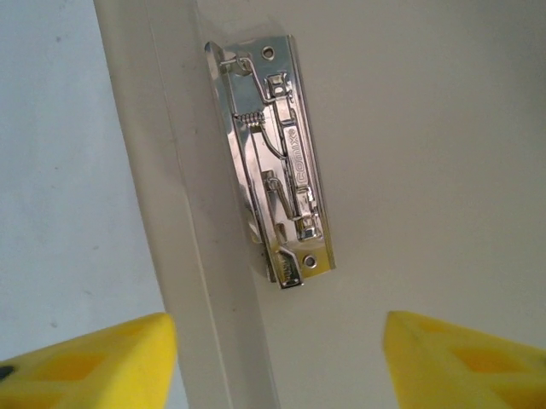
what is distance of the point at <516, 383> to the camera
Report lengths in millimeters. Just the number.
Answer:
57
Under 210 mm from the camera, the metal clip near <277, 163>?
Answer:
Yep
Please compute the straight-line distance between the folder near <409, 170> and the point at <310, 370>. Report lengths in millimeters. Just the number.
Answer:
98
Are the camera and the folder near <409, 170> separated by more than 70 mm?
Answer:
Yep
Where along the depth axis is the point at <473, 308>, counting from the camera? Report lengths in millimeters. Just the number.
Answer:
153
